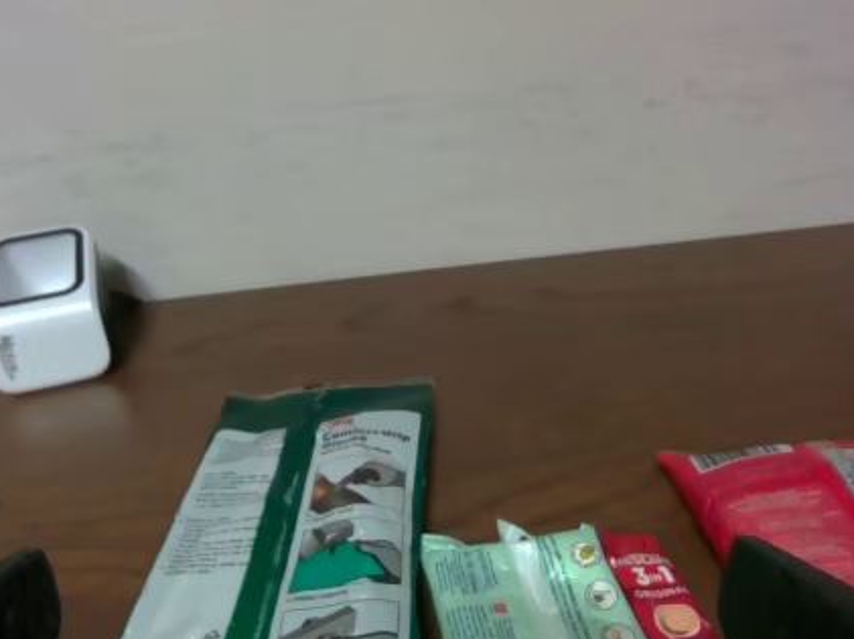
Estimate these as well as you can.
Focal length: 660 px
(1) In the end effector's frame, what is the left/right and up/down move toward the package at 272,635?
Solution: 4.4 centimetres left, 14.2 centimetres down
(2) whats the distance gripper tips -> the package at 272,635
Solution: 19.5 centimetres
